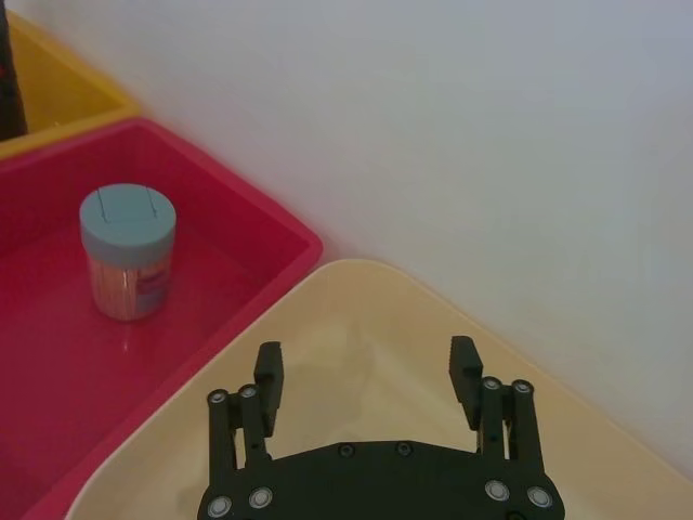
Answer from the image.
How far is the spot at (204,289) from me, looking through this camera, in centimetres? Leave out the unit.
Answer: 31.0
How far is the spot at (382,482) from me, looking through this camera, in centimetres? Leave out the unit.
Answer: 10.0
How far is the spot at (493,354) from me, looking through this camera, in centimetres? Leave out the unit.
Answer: 28.2
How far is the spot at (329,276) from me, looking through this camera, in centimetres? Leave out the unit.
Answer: 28.6
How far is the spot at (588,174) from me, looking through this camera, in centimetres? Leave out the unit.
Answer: 21.3
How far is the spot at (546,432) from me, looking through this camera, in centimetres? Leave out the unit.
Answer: 29.1
